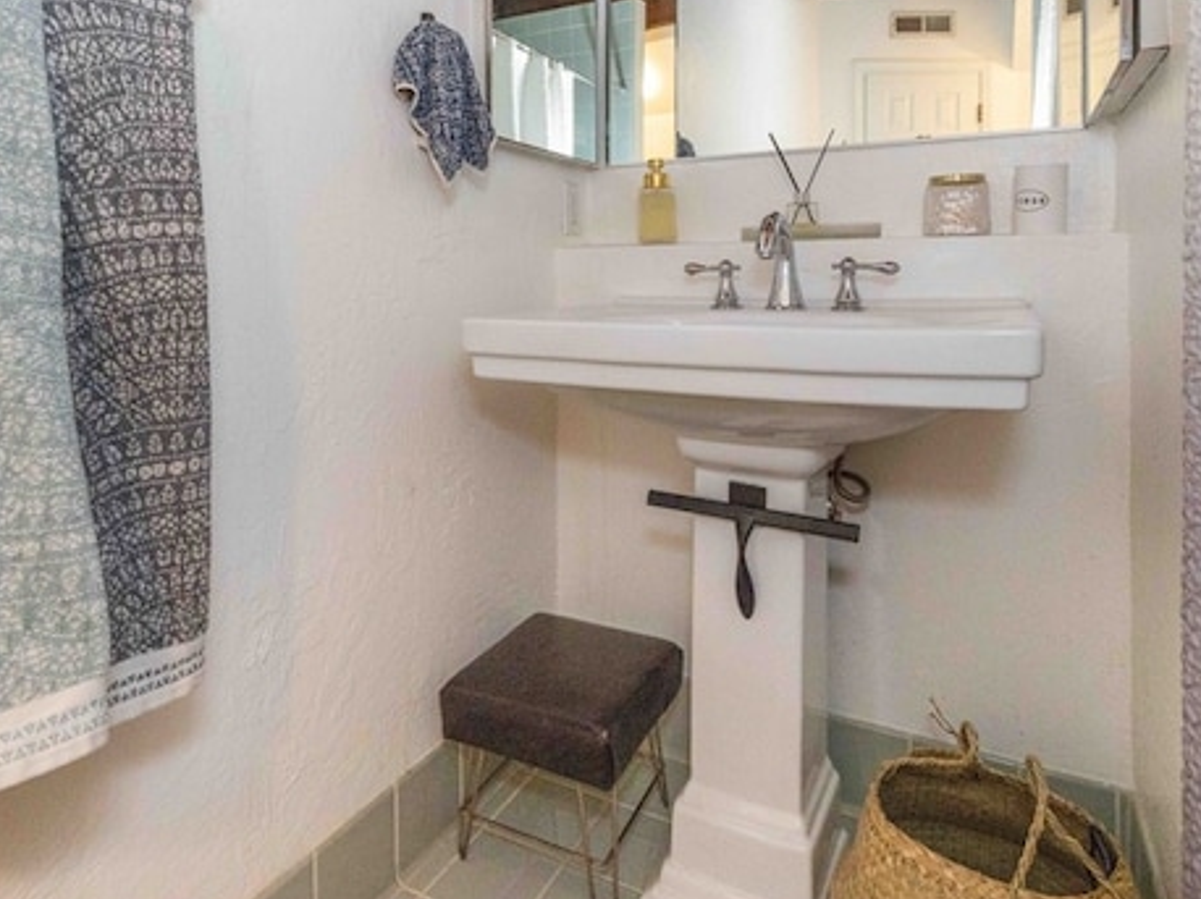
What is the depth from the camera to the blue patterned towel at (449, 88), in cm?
102.7
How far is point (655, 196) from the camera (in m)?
1.328
